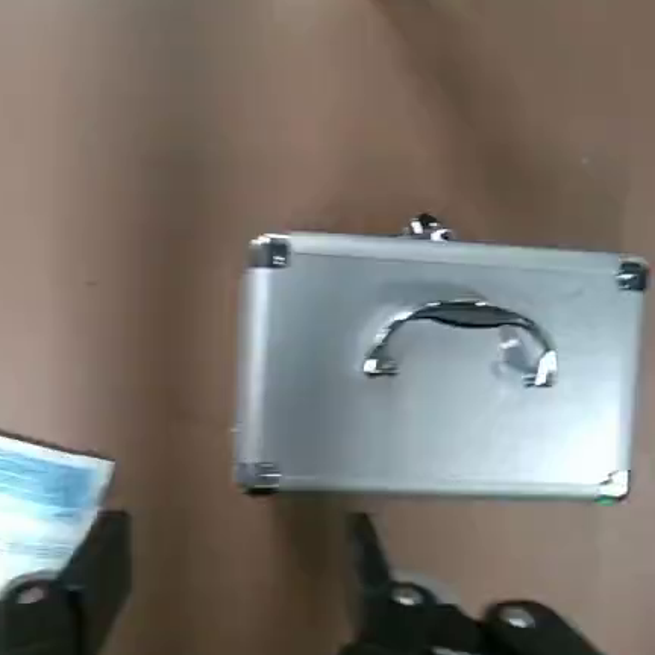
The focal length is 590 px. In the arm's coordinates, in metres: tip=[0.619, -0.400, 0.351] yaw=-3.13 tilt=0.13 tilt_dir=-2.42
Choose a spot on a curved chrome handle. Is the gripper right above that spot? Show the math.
Curved chrome handle: pixel (460, 313)
Going straight down, the gripper lands at: (226, 388)
Offset right in the picture ≈ 0.136 m
Offset up in the picture ≈ 0.060 m
Picture right, in the arm's axes = (cos(yaw), sin(yaw)) = (cos(-3.13), sin(-3.13)) = (-1.000, -0.012)
Picture up, in the arm's axes = (-sin(yaw), cos(yaw)) = (0.012, -1.000)
Move = offset right × picture right + offset up × picture up = 0.136 × (-1.000, -0.012) + 0.060 × (0.012, -1.000) = (-0.135, -0.062) m
Target = tip + move = (0.619, -0.400) + (-0.135, -0.062) = (0.484, -0.462) m
Length of the move = √((-0.135)² + (-0.062)²) = 0.149 m
Lined up (within 0.02 m)? 0.149 ≥ 0.02, so no
